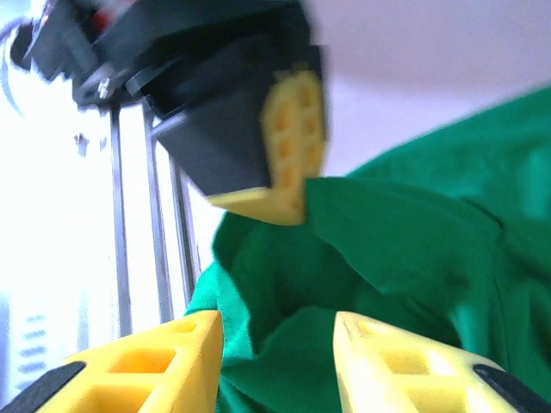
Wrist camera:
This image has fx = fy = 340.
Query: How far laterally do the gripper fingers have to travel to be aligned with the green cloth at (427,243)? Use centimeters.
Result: right by 6.3
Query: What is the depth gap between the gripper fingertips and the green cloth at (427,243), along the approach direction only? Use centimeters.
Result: 5.2
